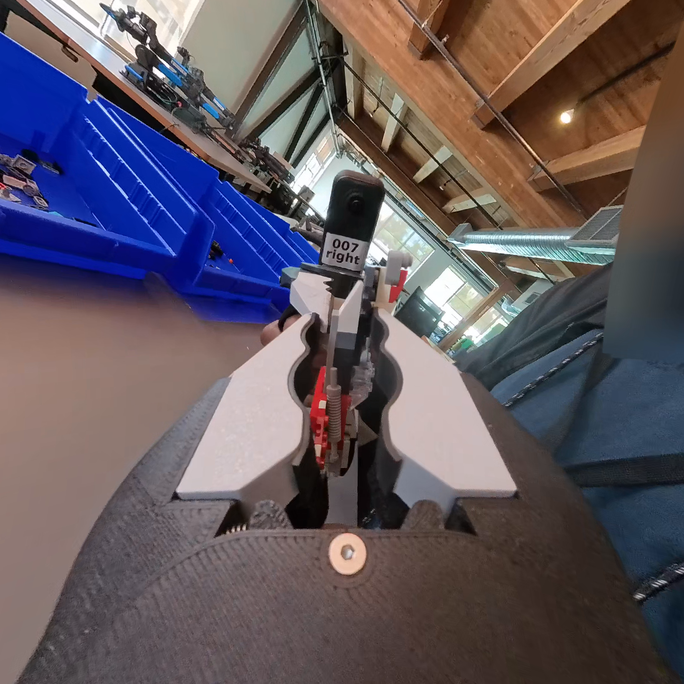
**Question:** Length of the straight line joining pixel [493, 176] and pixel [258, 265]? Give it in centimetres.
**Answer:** 501.9

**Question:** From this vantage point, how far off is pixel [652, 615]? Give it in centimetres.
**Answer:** 14.4

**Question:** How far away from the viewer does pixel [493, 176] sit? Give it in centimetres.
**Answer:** 442.7

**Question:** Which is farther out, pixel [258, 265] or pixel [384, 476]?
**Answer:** pixel [258, 265]

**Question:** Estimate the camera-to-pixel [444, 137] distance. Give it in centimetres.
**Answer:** 436.6

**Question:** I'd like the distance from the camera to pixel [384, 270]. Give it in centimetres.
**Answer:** 13.8

